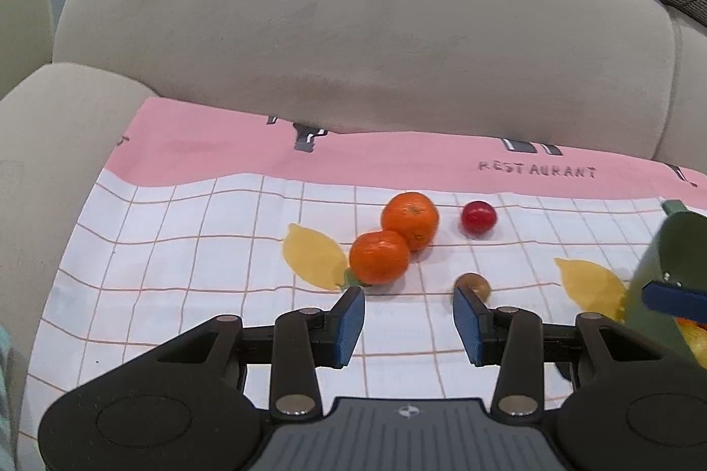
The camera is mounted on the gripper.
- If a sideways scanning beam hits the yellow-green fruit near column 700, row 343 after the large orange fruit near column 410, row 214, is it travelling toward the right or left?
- right
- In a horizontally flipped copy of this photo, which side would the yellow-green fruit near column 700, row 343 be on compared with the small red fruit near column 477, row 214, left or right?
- left
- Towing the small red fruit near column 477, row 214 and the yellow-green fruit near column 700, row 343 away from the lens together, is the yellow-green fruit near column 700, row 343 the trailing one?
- yes
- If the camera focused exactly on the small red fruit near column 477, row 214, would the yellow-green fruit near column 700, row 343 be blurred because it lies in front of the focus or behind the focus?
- in front of the focus
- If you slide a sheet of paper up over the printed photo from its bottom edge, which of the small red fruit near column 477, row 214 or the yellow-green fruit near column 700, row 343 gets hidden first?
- the yellow-green fruit
